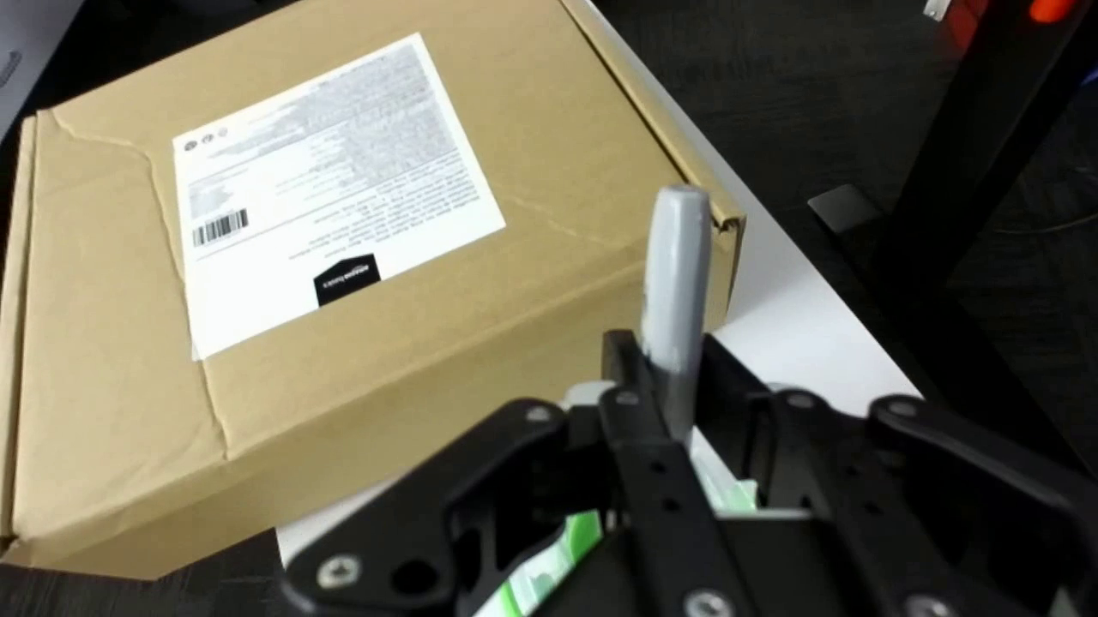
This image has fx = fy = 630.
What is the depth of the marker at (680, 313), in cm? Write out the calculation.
Physical size ~ 1.4 cm
Endpoints: (642, 310), (704, 315)
Size in pixels = sqrt((704 - 642)**2 + (315 - 310)**2) = 62 px
Distance = focal length * physical size / size in pixels = 630 * 1.4 / 62 = 14.2 cm
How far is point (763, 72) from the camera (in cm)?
120.2
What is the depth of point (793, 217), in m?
1.04
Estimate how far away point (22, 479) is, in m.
0.24
